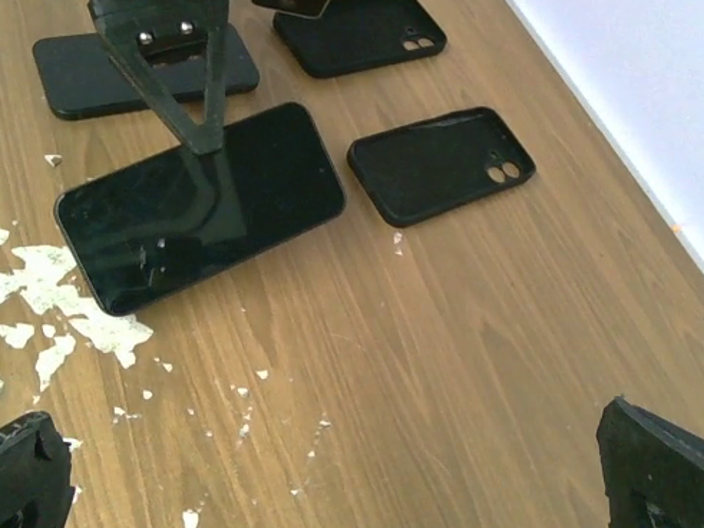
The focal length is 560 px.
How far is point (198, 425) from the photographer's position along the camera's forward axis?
0.969ft

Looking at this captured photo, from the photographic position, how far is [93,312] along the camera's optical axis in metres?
0.305

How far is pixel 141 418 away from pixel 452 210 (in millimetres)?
258

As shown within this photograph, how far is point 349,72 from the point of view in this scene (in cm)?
45.6

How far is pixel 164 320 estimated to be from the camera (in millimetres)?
316

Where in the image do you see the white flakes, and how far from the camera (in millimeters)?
(29, 283), 302 millimeters

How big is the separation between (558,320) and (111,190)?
30.7 cm

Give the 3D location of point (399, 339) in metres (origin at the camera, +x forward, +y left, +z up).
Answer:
(0.357, -0.030, -0.047)

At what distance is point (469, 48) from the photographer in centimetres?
52.8

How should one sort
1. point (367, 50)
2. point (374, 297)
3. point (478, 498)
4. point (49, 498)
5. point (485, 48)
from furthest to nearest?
1. point (485, 48)
2. point (367, 50)
3. point (374, 297)
4. point (478, 498)
5. point (49, 498)

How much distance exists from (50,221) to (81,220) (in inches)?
2.08

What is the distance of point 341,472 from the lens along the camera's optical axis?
308mm

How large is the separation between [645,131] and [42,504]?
56.2 cm

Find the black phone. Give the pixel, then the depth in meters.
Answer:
(202, 207), 0.300 meters

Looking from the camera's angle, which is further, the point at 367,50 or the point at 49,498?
the point at 367,50

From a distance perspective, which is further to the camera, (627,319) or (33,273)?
(627,319)

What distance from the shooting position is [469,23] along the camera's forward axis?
54.9 cm

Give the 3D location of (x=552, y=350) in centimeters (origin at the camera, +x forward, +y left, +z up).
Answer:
(39.1, -13.8, -5.9)

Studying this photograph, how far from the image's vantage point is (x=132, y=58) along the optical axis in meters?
0.265
